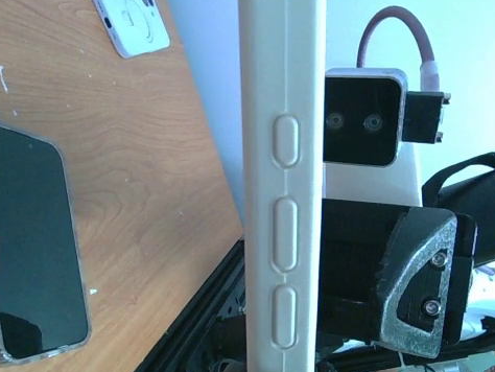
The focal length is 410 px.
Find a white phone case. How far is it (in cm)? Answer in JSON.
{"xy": [281, 19], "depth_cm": 5.7}
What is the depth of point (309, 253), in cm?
6.7
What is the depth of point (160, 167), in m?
0.486
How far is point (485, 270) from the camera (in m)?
0.380
